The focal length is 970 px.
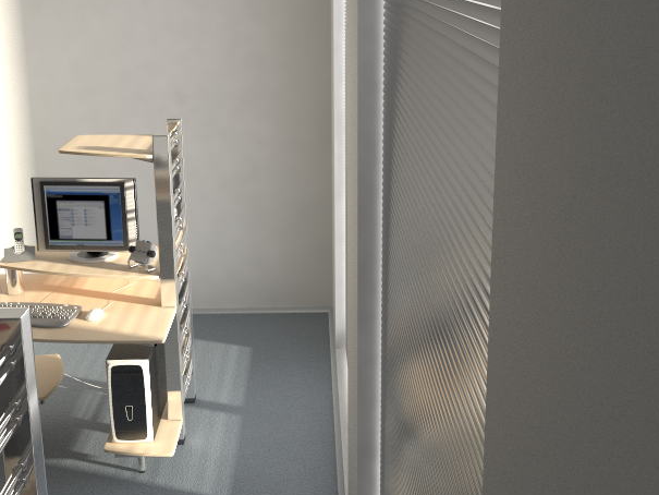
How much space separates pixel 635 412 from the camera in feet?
1.25

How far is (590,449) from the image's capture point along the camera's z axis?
0.44 m

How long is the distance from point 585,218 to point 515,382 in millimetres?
189

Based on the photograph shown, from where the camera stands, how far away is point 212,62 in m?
6.16

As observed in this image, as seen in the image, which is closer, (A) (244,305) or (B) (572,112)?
(B) (572,112)

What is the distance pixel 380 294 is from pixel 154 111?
3802 mm

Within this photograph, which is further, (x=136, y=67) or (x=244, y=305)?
(x=244, y=305)

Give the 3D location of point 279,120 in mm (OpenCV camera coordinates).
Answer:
(-326, -827, 6273)

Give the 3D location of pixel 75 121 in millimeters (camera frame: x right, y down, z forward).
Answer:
(-1647, -817, 6251)

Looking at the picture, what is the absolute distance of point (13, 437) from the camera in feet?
7.42

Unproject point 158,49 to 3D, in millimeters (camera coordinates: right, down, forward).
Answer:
(-1090, -1261, 6129)

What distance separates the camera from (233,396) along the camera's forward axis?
5384mm

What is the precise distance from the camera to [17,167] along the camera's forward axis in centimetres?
633

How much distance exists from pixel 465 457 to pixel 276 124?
517 centimetres

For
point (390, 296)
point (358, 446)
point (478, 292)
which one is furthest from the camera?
point (358, 446)

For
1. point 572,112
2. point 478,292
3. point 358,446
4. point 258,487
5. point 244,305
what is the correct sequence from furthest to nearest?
point 244,305, point 258,487, point 358,446, point 478,292, point 572,112

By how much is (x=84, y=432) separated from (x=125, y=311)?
816 millimetres

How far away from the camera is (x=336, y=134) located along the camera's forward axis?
5.50m

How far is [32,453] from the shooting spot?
2.27 meters

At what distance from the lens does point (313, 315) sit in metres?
6.58

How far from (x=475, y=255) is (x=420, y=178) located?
59 centimetres

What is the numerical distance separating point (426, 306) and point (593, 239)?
125cm

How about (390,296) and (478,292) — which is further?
(390,296)
